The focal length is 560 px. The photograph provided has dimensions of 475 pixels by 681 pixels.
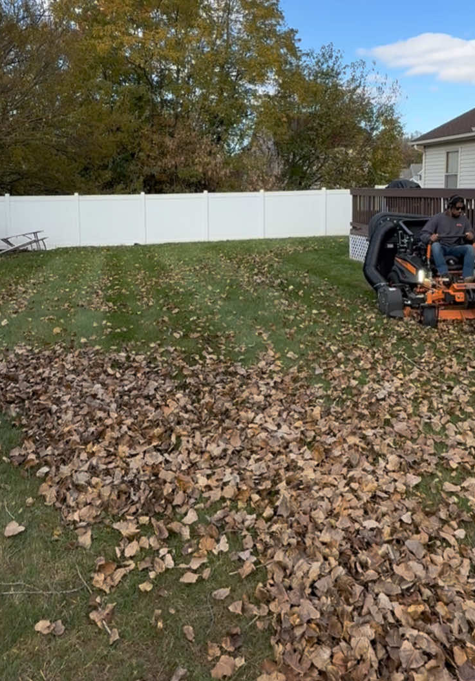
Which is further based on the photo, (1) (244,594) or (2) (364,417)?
(2) (364,417)

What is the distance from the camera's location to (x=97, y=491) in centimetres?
399

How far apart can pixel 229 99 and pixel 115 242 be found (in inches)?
327

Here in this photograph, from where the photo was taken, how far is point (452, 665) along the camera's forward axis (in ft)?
8.32

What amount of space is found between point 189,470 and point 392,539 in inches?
59.3

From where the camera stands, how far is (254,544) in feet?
11.3

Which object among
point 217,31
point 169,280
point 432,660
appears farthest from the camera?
point 217,31

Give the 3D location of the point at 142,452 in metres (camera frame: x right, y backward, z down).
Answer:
(-0.70, -4.44, 0.81)

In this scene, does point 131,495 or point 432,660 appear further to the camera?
point 131,495

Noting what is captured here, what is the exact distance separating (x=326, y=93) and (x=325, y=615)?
25.5 meters

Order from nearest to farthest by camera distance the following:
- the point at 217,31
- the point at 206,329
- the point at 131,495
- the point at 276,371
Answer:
1. the point at 131,495
2. the point at 276,371
3. the point at 206,329
4. the point at 217,31

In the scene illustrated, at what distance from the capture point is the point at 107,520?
371 cm

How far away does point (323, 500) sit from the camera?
3.75 meters

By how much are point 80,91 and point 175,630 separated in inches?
835

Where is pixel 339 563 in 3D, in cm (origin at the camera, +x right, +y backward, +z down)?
(55, -319, 117)

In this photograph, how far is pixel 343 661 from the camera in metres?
2.58

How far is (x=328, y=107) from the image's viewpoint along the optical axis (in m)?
24.6

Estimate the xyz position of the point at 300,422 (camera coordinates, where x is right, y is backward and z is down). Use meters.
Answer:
(0.54, -4.85, 0.67)

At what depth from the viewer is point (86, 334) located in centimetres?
763

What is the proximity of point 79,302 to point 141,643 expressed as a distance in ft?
24.3

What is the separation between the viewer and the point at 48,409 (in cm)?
527

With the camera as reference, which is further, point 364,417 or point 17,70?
point 17,70

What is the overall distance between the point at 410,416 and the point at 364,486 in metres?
1.26
